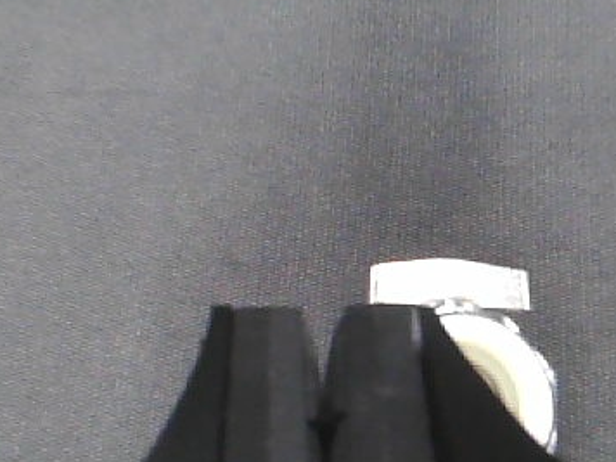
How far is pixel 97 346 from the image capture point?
298 millimetres

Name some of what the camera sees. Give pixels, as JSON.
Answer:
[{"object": "valve", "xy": [513, 367]}]

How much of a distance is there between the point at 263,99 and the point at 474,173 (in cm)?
9.2

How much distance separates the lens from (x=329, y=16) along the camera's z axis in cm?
34.4

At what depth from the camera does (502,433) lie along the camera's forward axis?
8.4 cm

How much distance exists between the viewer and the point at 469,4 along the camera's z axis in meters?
0.335

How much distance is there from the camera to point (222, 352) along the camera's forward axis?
0.323 ft

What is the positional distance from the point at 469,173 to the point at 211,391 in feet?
0.742

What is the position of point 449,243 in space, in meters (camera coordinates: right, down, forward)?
(0.052, 0.004, 0.316)

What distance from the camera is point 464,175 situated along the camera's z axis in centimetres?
30.5

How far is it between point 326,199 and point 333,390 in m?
0.237

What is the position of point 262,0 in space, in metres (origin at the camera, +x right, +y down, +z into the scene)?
(-0.019, -0.096, 0.349)

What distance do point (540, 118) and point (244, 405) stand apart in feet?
0.783

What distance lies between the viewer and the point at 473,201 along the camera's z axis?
0.309 metres

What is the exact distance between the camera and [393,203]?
318mm
